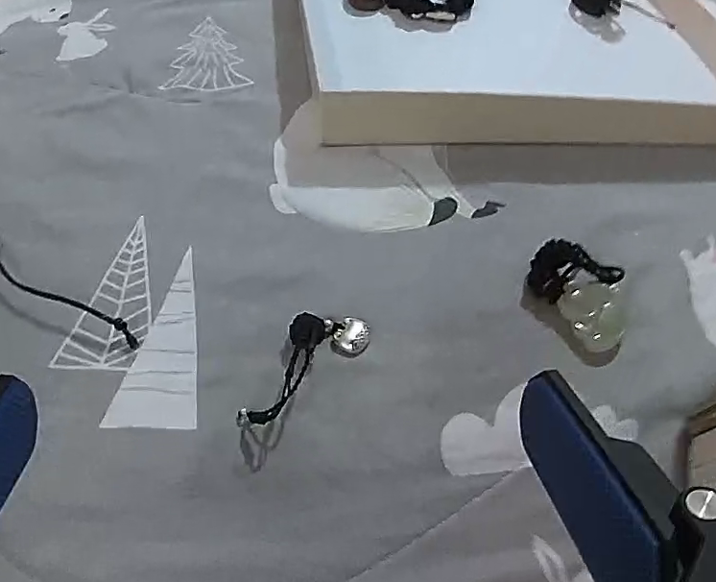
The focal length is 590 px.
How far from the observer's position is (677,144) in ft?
1.05

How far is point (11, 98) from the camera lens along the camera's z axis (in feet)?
0.97

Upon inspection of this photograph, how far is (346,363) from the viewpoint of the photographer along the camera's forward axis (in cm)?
22.4

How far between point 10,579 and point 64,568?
0.069 feet

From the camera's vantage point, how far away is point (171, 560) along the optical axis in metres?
0.17

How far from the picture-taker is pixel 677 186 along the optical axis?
300 mm

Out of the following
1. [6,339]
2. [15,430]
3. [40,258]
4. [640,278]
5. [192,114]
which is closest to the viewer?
[15,430]

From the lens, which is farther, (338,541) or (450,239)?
(450,239)

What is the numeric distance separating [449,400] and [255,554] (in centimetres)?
8.9

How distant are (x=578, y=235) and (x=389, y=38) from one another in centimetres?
17.8

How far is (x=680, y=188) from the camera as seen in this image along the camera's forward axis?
29.9cm

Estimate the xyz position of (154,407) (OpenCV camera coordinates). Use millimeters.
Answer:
(-73, 44, 205)

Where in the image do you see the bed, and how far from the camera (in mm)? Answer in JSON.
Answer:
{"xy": [179, 564], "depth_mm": 174}

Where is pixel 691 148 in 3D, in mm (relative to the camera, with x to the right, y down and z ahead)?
(212, -80, 322)

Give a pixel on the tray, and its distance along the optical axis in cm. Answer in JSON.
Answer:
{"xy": [544, 117], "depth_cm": 29.0}

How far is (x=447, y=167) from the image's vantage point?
0.29 m

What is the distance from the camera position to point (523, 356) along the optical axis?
9.16 inches

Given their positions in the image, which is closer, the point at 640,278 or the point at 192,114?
the point at 640,278

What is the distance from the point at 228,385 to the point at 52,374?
6.9 centimetres
